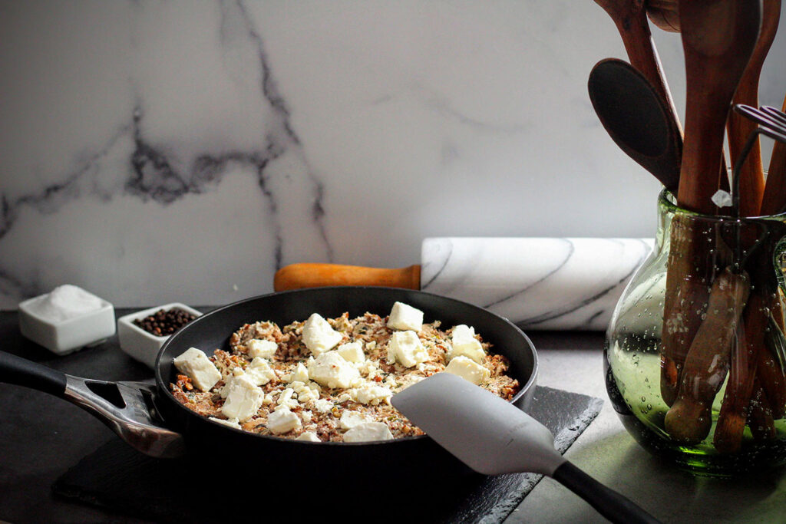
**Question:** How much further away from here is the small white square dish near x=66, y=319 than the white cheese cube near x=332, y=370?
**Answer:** The small white square dish near x=66, y=319 is 15.5 centimetres farther back.

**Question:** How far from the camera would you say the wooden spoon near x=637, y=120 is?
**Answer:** 65.2 centimetres.

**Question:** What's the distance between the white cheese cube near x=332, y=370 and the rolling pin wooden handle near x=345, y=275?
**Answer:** I'd say 21.5 centimetres.

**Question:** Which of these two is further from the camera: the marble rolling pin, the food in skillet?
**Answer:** The marble rolling pin, by depth.

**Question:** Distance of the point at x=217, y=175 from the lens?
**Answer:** 93.6 centimetres.

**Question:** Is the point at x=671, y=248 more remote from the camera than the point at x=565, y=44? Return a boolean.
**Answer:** false

